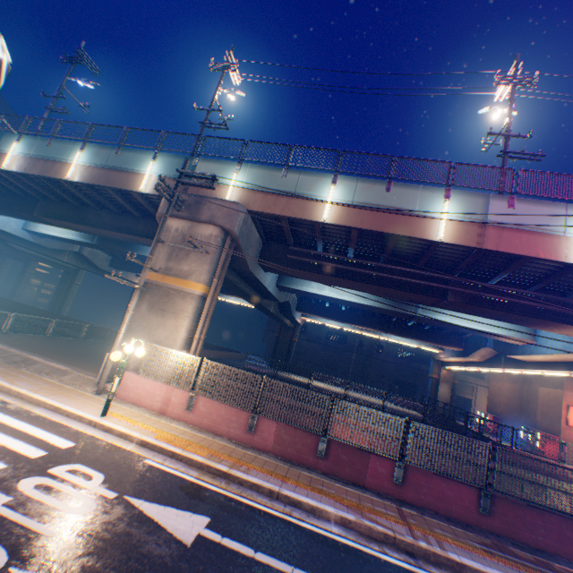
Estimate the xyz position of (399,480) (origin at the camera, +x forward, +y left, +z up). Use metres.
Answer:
(8.39, -3.32, -5.68)

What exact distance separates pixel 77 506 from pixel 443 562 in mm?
7453

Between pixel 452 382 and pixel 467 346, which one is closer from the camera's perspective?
pixel 467 346

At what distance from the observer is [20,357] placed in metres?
11.9

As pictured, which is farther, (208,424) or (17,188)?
(17,188)

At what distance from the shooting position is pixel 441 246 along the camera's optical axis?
13.0m

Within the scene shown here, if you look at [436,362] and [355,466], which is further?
[436,362]

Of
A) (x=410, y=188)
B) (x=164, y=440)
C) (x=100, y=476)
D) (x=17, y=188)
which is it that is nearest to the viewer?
(x=100, y=476)

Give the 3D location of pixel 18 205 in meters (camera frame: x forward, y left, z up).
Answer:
(21.47, 20.09, 6.07)

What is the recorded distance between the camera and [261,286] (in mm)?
20172

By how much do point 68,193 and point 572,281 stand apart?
29.0m

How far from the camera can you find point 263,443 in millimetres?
9320

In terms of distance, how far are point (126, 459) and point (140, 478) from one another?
2.95 ft

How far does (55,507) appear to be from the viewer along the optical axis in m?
4.88

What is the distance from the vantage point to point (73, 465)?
244 inches

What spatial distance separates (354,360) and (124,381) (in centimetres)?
4506

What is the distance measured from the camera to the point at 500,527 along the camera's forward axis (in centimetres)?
781

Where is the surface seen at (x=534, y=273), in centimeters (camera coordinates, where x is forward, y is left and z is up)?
(1312, -1133, 59)

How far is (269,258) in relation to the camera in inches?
671

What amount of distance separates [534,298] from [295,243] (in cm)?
1252

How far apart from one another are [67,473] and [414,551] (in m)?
7.60

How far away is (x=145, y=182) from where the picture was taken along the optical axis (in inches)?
613

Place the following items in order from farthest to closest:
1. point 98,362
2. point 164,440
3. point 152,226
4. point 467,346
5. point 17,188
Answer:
point 467,346, point 17,188, point 152,226, point 98,362, point 164,440
